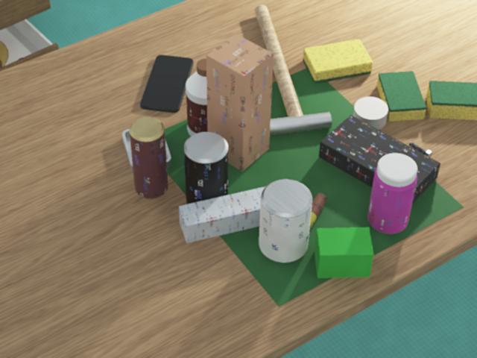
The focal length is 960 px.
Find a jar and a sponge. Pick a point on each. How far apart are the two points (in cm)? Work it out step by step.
Jar: pixel (392, 193), depth ~ 140.6 cm
Sponge: pixel (337, 61), depth ~ 171.8 cm
Gap across the image ~ 23.6 cm
Depth gap = 171.8 - 140.6 = 31.2 cm
Total distance = sqrt(gap across the image**2 + depth gap**2) = sqrt(23.6**2 + 31.2**2) = 39.1 cm
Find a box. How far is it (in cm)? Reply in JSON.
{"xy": [240, 98], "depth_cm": 145.6}
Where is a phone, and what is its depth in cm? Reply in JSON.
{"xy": [167, 83], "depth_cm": 170.2}
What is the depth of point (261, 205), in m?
1.378
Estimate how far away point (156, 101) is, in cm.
166.9
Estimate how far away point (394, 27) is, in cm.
183.3
